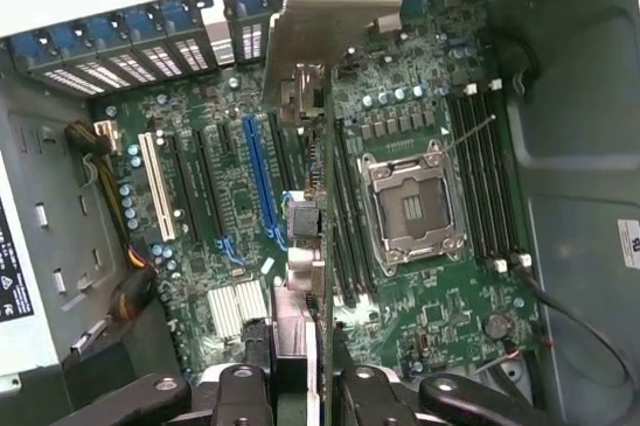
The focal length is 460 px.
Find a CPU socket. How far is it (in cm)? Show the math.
Position in the image: (415, 217)
Opposite edges: (403, 159), (422, 258)
Size in pixels = sqrt((422 - 403)^2 + (258 - 159)^2) = 101 px
True size: about 8.4 cm
Depth = focal length * true size / size in pixels = 460 * 8.4 / 101 = 38.3 cm
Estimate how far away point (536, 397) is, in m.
0.409
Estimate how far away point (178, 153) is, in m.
0.366
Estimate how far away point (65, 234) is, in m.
0.280
